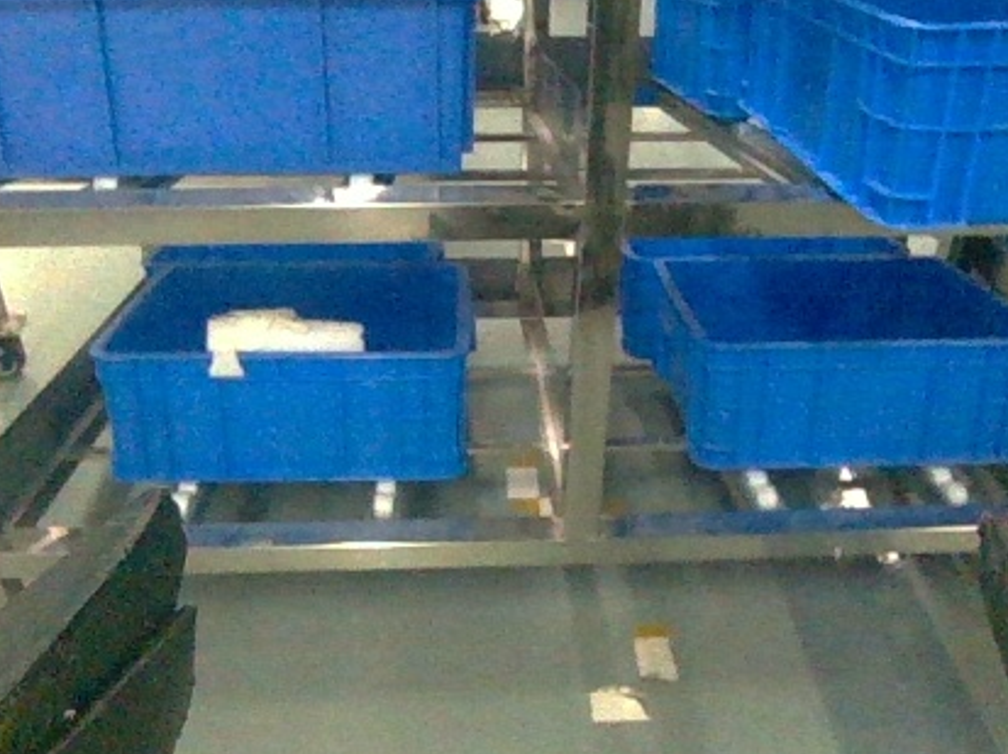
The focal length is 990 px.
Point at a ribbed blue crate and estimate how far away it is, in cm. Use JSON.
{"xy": [374, 413], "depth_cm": 113.3}
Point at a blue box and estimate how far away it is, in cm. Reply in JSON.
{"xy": [201, 71], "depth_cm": 87.5}
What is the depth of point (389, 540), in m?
1.085
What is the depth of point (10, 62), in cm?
86.8
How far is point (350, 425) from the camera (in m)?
1.138
